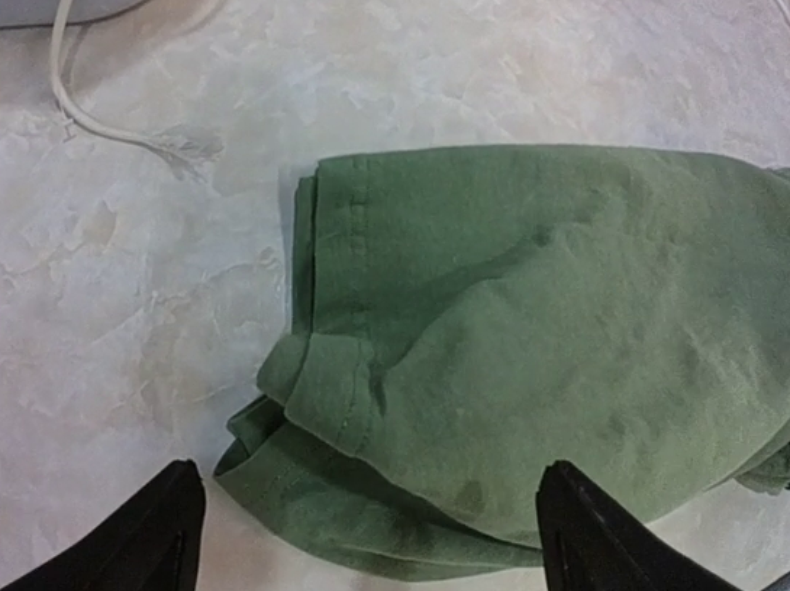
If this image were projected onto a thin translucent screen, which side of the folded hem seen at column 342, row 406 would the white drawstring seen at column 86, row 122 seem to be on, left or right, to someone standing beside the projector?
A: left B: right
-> A: left
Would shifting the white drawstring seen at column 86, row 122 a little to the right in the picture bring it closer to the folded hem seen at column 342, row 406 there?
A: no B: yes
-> B: yes
